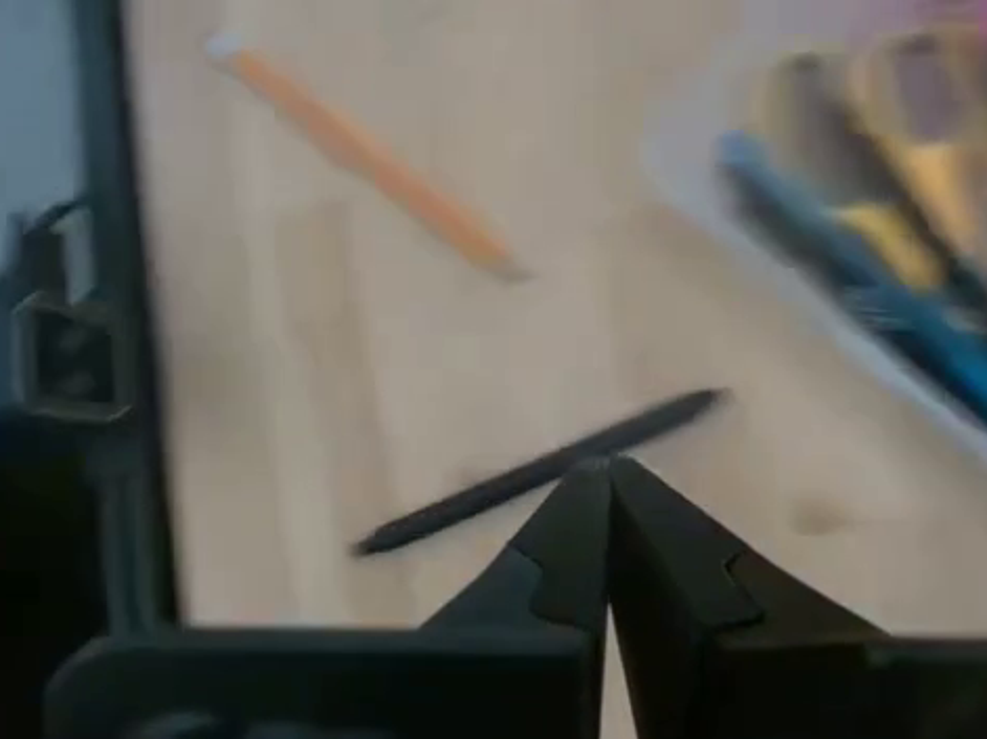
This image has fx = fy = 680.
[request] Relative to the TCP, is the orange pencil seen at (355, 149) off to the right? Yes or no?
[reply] no
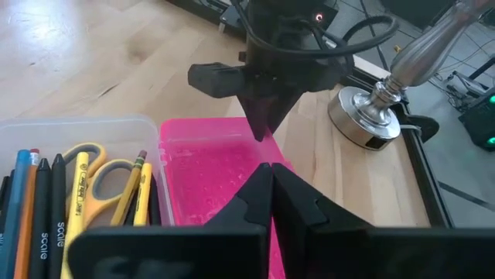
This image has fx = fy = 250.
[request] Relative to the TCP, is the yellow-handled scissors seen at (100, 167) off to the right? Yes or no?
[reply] no
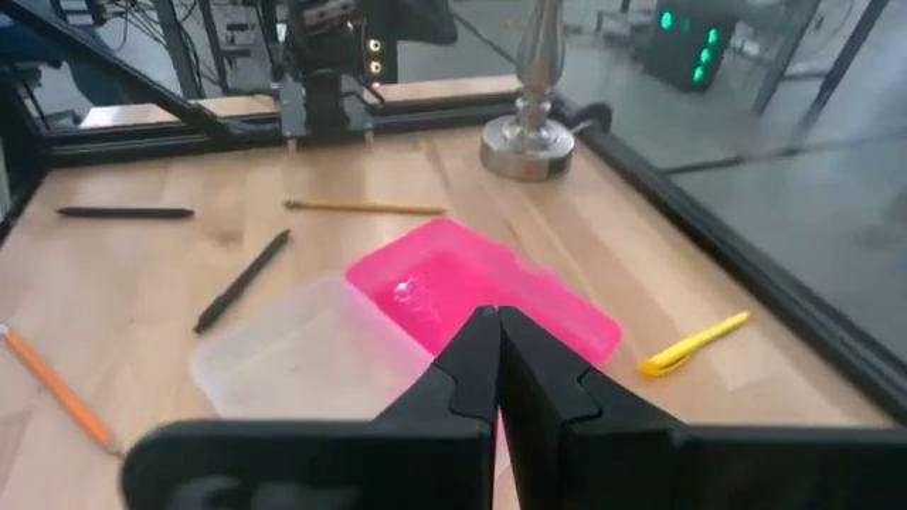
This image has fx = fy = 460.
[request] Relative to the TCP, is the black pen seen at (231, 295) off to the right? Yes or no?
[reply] no
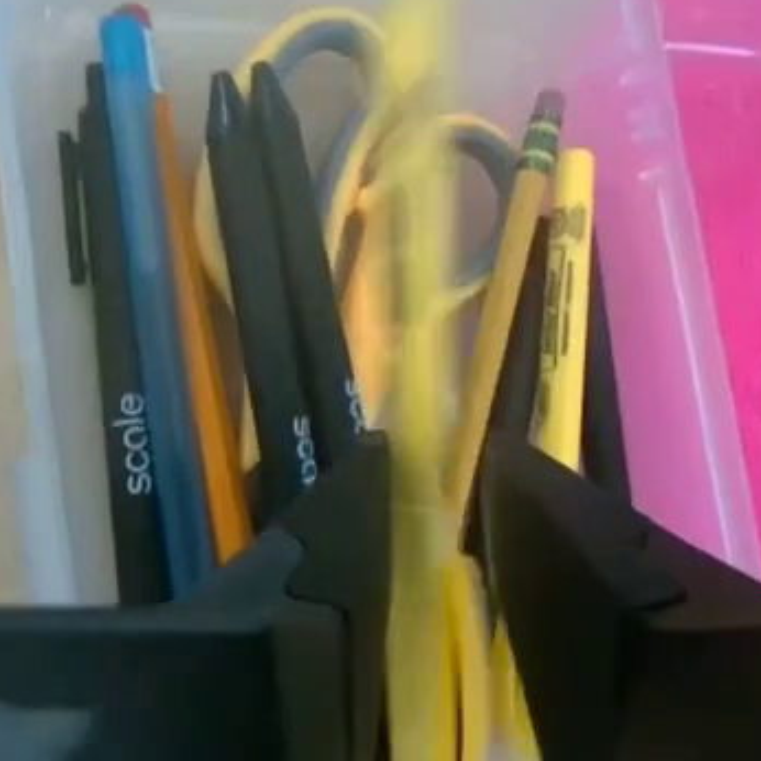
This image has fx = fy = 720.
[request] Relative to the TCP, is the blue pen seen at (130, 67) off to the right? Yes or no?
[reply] no
